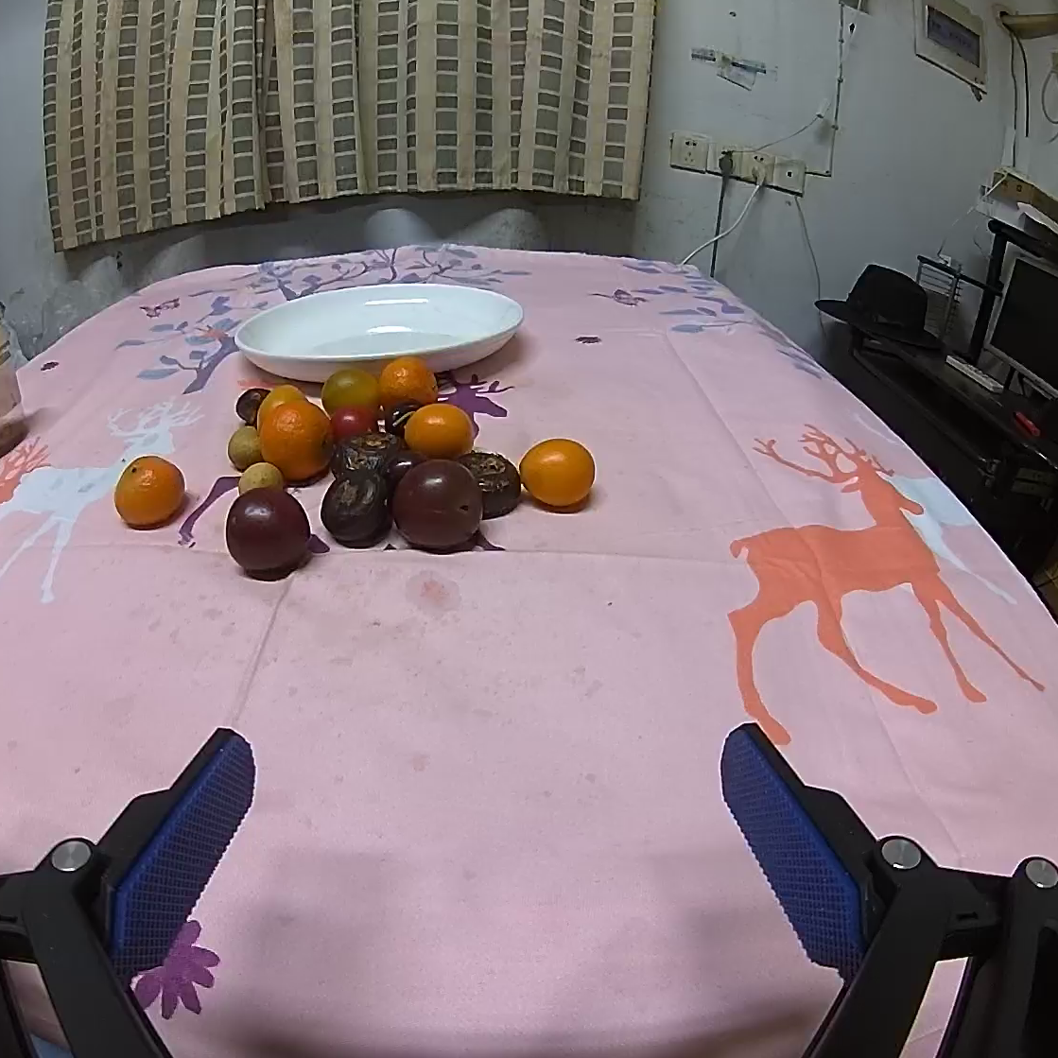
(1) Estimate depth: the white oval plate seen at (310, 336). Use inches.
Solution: Maybe 20.3in.
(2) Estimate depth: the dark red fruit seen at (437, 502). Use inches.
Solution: Maybe 10.1in.
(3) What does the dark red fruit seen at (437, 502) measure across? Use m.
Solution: roughly 0.041m
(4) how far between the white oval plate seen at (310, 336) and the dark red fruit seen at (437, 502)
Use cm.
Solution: Roughly 35.8cm in a straight line.
